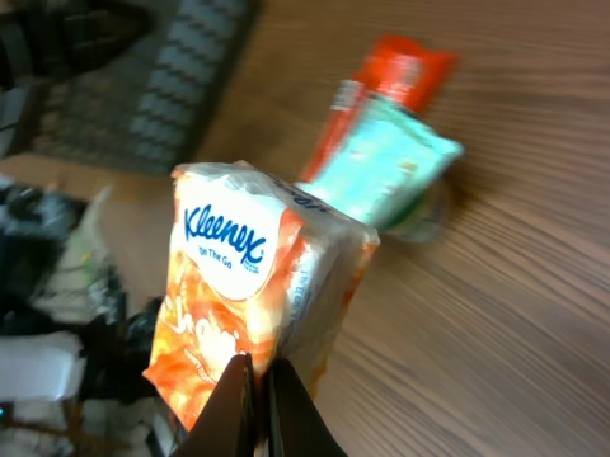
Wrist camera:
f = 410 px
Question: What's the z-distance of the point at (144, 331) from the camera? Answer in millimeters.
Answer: around 638 millimeters

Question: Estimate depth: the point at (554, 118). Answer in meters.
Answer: around 0.337 meters

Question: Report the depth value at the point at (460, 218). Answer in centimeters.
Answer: around 37.0 centimeters

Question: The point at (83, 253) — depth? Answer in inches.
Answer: around 130.3 inches

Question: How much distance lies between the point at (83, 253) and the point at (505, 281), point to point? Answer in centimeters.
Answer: around 360.2 centimeters

